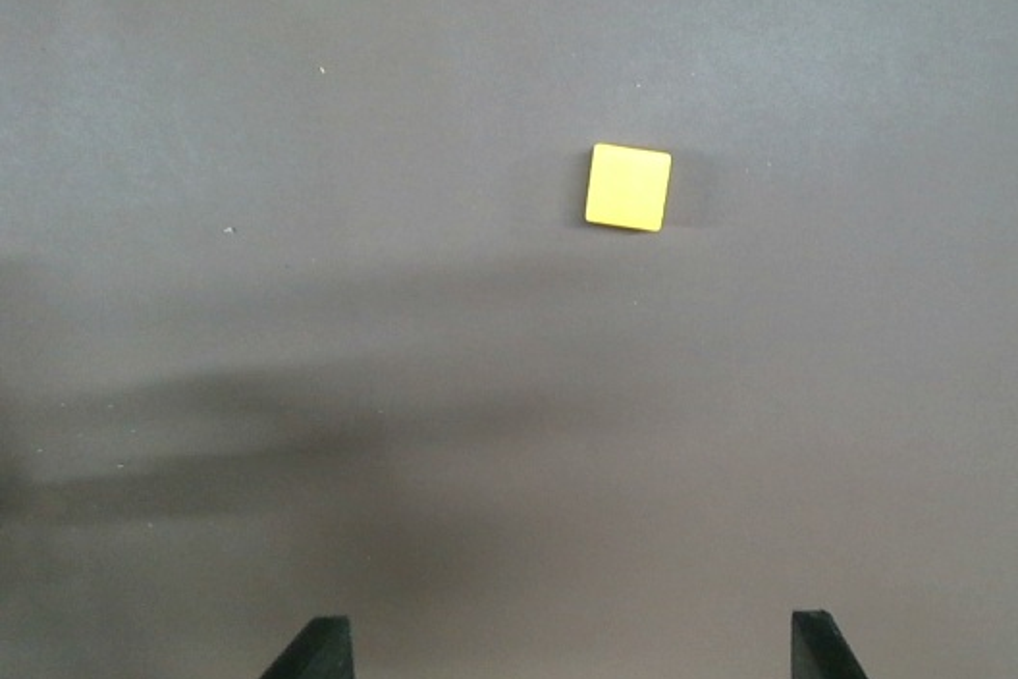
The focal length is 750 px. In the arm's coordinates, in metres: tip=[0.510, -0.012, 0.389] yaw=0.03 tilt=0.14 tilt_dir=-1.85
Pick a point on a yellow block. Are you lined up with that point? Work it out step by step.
Yellow block: at (629, 188)
Spot straight below the gripper: (623, 304)
Gap right in the picture ≈ 0.006 m
Gap up in the picture ≈ 0.083 m
Picture right, in the arm's axes = (cos(yaw), sin(yaw)) = (cos(0.03), sin(0.03)) = (1.000, 0.030)
Picture up, in the arm's axes = (-sin(yaw), cos(yaw)) = (-0.030, 1.000)
Move = gap right * picture right + gap up * picture up = 0.006 * (1.000, 0.030) + 0.083 * (-0.030, 1.000) = (0.004, 0.083) m
Goal = tip + move = (0.510, -0.012) + (0.004, 0.083) = (0.514, 0.071) m
Distance to move = sqrt(0.004^2 + 0.083^2) = 0.083 m
Lined up (within 0.02 m)? 0.083 >= 0.02, so no
